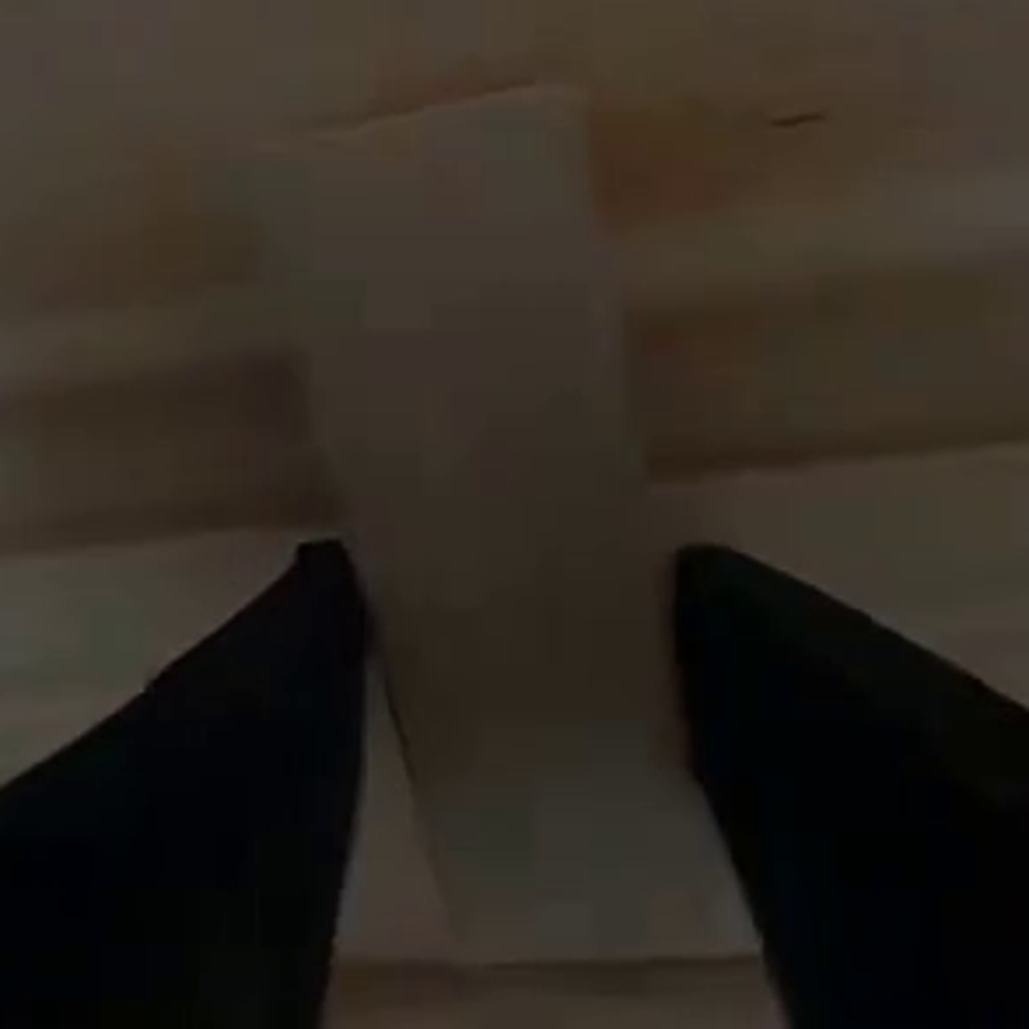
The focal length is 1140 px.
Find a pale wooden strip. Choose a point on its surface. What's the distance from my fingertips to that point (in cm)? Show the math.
Where the fingertips would meet: at (536, 607), depth ~ 11.0 cm
Pale wooden strip: at (474, 526), depth ~ 9.6 cm
Forward = object depth - fingertip depth = 9.6 - 11.0 = -1.4 cm
Right of the fingertips ~ -0.6 cm
Down from the fingertips ~ -0.9 cm
Total distance = sqrt(forward**2 + right**2 + down**2) = sqrt((-1.4)**2 + (-0.6)**2 + (-0.9)**2) = 1.8 cm
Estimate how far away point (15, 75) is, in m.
0.095
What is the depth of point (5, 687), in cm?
11.1
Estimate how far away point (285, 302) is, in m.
0.092
